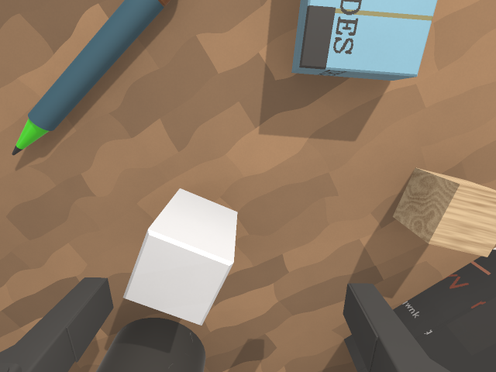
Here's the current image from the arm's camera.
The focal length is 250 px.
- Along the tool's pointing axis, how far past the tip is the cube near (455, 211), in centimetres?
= 2.0
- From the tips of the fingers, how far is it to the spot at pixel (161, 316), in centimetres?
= 9.2
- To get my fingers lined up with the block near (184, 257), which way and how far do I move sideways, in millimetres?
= left 15
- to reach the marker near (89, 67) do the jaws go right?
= No.
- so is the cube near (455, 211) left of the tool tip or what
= No.
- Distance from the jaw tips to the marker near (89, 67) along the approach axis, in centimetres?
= 3.6
